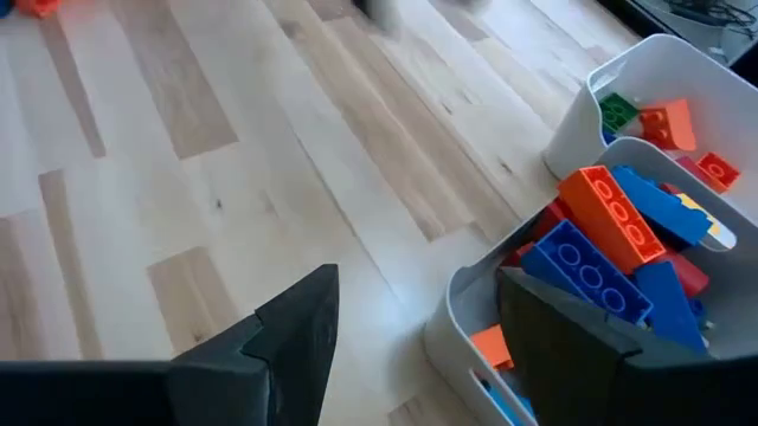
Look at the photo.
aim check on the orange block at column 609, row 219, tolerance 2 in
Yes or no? no
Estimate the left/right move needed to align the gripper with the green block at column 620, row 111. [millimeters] 208 mm to the right.
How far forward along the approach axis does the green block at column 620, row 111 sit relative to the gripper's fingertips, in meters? Approx. 0.27 m.
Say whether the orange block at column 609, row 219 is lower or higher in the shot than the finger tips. In the shot, the orange block at column 609, row 219 appears higher than the finger tips.
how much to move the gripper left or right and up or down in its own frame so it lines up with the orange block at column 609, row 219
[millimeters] It's 118 mm to the right and 24 mm down in the gripper's frame.
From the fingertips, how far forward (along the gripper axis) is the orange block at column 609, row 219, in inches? Around 4 in forward.
